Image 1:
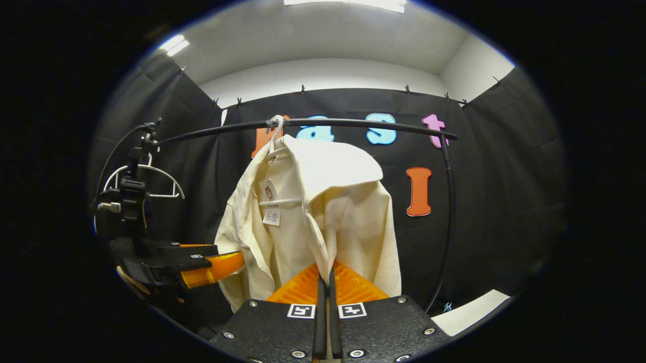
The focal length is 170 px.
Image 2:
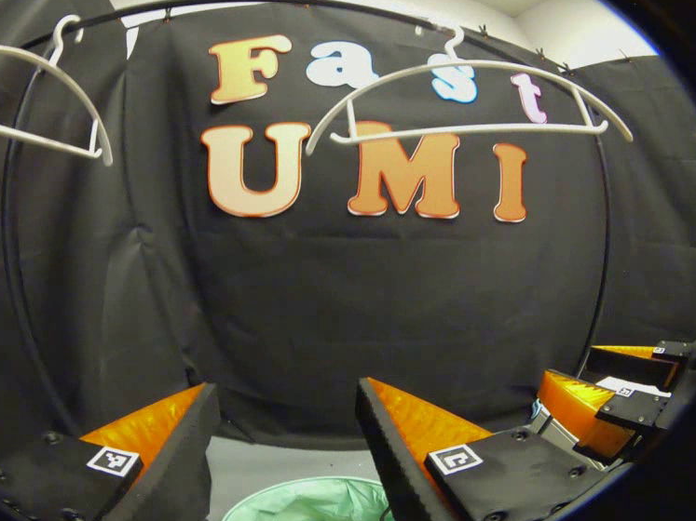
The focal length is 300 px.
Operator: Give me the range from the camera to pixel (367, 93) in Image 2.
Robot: 774 millimetres
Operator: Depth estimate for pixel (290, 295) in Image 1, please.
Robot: 84 millimetres
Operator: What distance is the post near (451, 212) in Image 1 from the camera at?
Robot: 306 millimetres
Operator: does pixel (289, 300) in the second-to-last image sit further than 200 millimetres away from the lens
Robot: No
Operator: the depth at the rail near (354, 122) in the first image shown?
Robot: 344 millimetres
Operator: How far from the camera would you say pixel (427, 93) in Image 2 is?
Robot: 804 millimetres
